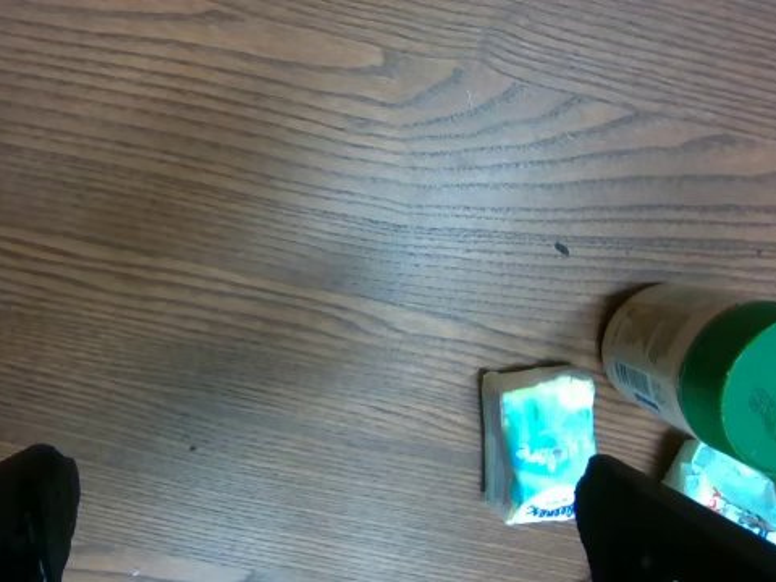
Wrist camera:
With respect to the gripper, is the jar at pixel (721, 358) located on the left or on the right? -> right
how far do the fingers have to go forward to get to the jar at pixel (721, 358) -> ~9.7 cm
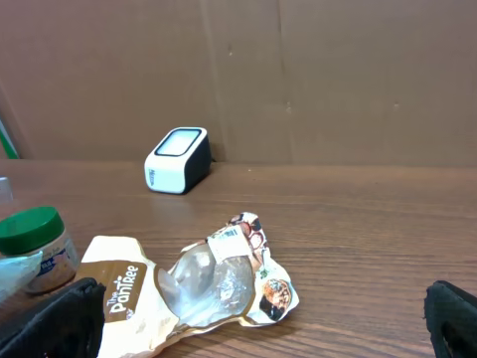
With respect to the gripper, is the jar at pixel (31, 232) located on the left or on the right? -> left
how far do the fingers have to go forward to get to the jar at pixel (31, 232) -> ~22.0 cm
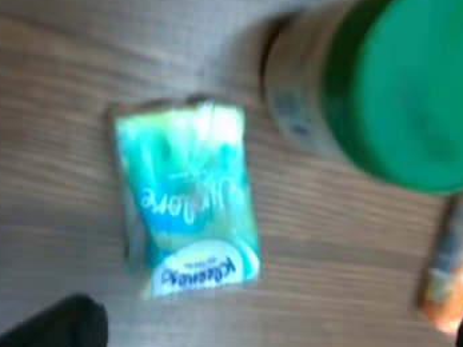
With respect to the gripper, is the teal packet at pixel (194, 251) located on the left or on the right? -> left
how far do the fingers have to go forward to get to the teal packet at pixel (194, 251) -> ~6.3 cm
